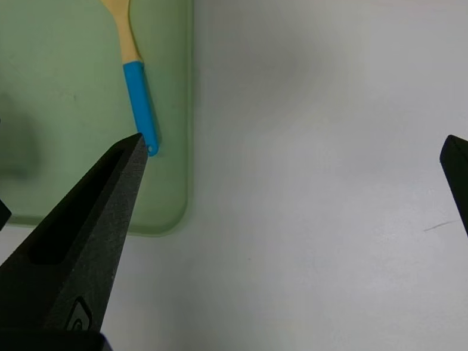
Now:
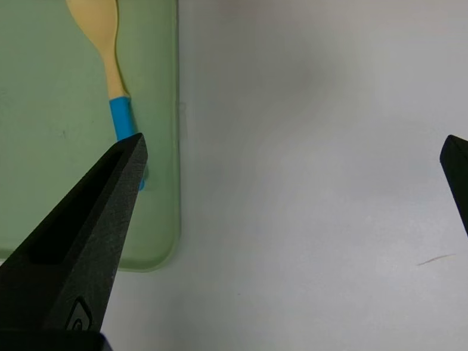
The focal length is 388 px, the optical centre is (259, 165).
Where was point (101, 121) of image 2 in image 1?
[114, 87]
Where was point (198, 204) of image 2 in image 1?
[211, 170]
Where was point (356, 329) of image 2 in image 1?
[363, 293]
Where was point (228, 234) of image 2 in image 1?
[240, 200]
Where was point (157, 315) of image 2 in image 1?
[166, 280]
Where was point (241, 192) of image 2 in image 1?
[254, 159]
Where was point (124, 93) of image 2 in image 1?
[138, 58]
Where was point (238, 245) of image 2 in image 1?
[249, 212]
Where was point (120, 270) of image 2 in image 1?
[130, 235]
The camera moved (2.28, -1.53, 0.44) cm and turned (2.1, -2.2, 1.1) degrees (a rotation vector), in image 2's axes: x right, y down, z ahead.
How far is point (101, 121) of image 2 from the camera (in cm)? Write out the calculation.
In image 1: (114, 87)
Lens distortion: small
With the camera's turn undone = (114, 87) rotated by (-2.1, 2.2, -1.1) degrees = (130, 105)
Parallax in x = 130 - 101 = 29 px
Pixels from centre = 130 - 259 = -129 px
Depth = (focal length × move right - pixels from centre × move ahead) / parallax = (388 × 2.28 - (-129) × 0.44) / 29 = (884.64 - (-56.76)) / 29 = 941.4 / 29 = 32.5 cm
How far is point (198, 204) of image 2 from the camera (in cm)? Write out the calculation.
In image 1: (211, 170)
Lens distortion: small
With the camera's turn undone = (211, 170) rotated by (-2.1, 2.2, -1.1) degrees = (226, 185)
Parallax in x = 226 - 198 = 28 px
Pixels from centre = 226 - 259 = -33 px
Depth = (focal length × move right - pixels from centre × move ahead) / parallax = (388 × 2.28 - (-33) × 0.44) / 28 = (884.64 - (-14.52)) / 28 = 899.16 / 28 = 32.1 cm
